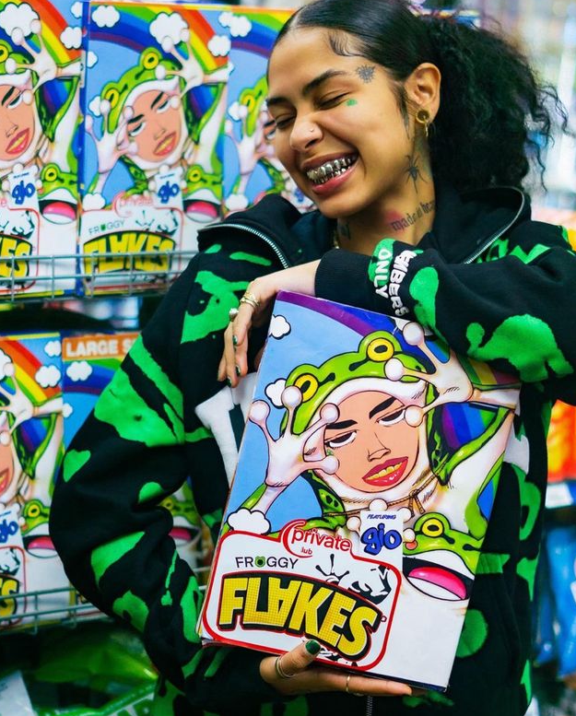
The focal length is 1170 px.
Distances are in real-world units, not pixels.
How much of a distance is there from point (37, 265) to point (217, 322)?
12.9 inches

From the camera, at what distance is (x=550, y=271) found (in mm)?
1420

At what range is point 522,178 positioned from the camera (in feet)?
5.63

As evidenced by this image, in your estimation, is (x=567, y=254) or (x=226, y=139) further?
(x=226, y=139)

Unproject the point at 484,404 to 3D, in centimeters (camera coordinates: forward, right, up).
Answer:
(134, 23, -5)

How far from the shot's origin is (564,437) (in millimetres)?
2252

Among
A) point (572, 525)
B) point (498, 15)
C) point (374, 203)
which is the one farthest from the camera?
point (498, 15)

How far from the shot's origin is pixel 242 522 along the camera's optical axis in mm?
1320

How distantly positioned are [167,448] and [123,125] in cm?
49

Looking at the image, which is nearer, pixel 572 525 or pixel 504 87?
pixel 504 87

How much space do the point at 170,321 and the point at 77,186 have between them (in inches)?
11.9

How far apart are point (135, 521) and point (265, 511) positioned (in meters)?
0.21

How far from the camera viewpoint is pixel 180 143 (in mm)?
1727

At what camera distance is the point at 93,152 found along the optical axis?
1662mm

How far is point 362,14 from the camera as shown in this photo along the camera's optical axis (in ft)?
4.86

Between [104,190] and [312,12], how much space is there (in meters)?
0.41

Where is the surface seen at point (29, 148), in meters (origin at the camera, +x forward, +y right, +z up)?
(1.61, -0.36, 0.29)

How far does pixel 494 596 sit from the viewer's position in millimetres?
1443

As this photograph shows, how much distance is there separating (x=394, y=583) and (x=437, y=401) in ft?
0.69

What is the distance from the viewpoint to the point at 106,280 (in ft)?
5.60

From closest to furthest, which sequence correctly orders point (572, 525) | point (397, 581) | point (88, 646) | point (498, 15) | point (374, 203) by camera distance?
1. point (397, 581)
2. point (374, 203)
3. point (88, 646)
4. point (572, 525)
5. point (498, 15)

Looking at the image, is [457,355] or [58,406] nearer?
[457,355]

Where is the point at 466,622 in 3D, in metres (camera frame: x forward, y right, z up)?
(1.43, 0.22, -0.33)
